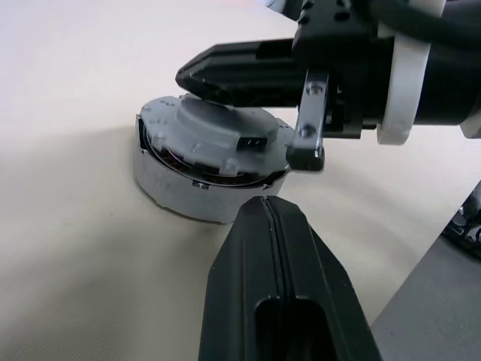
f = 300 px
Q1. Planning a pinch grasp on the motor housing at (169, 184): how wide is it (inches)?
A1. 3.0 inches

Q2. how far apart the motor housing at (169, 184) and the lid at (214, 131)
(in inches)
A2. 1.4 inches

